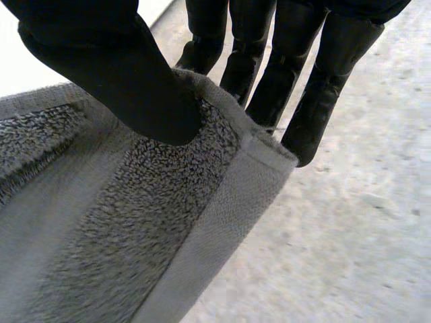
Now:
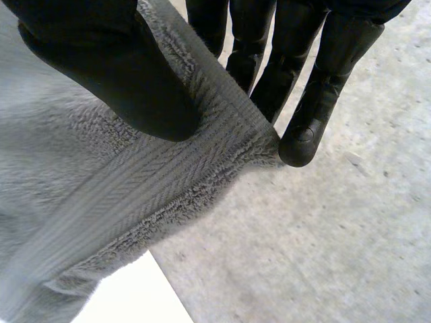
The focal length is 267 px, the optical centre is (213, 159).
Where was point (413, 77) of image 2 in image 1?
[409, 106]
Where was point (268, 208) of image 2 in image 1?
[291, 276]
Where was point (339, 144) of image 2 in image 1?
[352, 187]
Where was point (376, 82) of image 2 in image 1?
[373, 117]
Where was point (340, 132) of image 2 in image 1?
[351, 174]
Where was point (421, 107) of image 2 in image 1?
[428, 134]
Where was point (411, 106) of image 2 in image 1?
[417, 135]
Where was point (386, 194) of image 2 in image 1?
[425, 236]
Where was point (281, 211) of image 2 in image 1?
[308, 278]
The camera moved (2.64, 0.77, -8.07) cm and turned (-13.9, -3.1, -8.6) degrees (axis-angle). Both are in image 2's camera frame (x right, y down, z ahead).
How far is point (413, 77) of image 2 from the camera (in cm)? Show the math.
In image 1: (409, 106)
Lens distortion: small
With the camera's turn undone = (409, 106) rotated by (13.9, 3.1, 8.6) degrees = (459, 66)
Disparity in x = 459 - 413 = 46 px
Pixels from centre = 459 - 213 = 246 px
Depth = (focal length · move right - pixels from centre · move ahead) / disparity = (267 · 2.64 - 246 · (-8.07)) / 46 = (704.88 - (-1985.22)) / 46 = 2690.1 / 46 = 58.5 cm
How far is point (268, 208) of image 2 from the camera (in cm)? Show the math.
In image 1: (291, 276)
Lens distortion: small
With the camera's turn undone = (291, 276) rotated by (13.9, 3.1, 8.6) degrees = (288, 217)
Disparity in x = 288 - 268 = 20 px
Pixels from centre = 288 - 213 = 75 px
Depth = (focal length · move right - pixels from centre · move ahead) / disparity = (267 · 2.64 - 75 · (-8.07)) / 20 = (704.88 - (-605.25)) / 20 = 1310.13 / 20 = 65.5 cm
